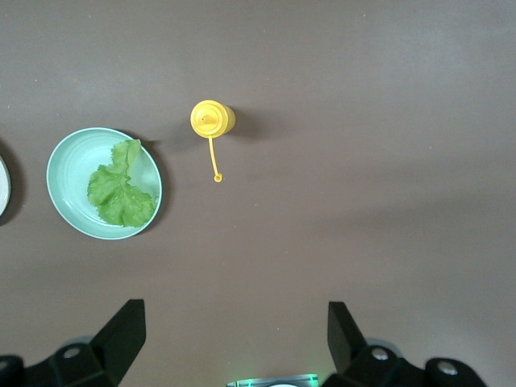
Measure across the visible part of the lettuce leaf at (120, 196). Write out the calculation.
Physical span ≈ 12.6 cm
Edges: (111, 157), (127, 226)
Span in pixels = √((127 - 111)² + (226 - 157)²) = 71 px
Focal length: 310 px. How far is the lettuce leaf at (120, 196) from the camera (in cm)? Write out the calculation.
Distance from the camera = focal length · physical span / span in pixels = 310 · 12.6 / 71 = 55.0 cm
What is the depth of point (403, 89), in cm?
51.7
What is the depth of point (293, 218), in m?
0.57
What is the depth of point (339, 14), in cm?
49.0
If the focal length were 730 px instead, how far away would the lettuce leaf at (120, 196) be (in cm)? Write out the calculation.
Distance from the camera = focal length · physical span / span in pixels = 730 · 12.6 / 71 = 129.5 cm
